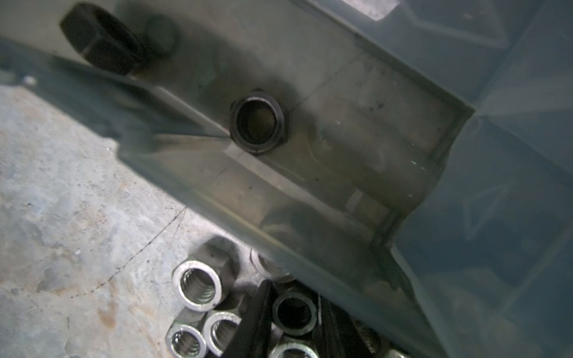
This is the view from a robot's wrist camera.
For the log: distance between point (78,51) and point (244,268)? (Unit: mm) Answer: 99
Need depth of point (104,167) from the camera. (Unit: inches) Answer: 3.9
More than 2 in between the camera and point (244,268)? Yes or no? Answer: yes
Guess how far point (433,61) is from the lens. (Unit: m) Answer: 0.076
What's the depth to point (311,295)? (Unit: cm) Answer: 8.3
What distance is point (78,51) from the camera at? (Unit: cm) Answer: 6.7
